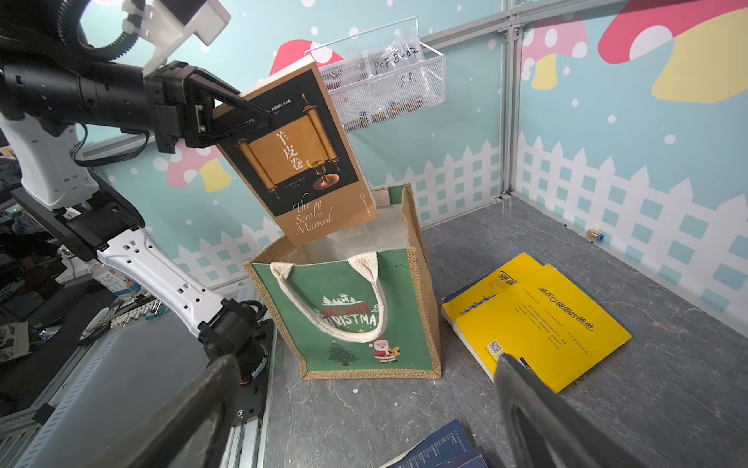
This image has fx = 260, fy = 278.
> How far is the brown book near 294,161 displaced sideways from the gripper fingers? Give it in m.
Around 0.096 m left.
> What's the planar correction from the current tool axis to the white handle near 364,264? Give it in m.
Aligning the claw with the white handle near 364,264 in the end effector's frame takes 0.006 m left and 0.092 m down.
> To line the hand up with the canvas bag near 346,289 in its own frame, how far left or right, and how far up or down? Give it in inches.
The sideways and vertical offset from the gripper's axis to the canvas bag near 346,289 is 1.2 in left and 5.5 in down.
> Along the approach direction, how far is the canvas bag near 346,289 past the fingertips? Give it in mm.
That'd be 217 mm.
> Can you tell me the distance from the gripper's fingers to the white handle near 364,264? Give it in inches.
8.8 in from the fingertips.
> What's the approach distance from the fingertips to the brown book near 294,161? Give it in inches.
About 10.6 in, forward only.
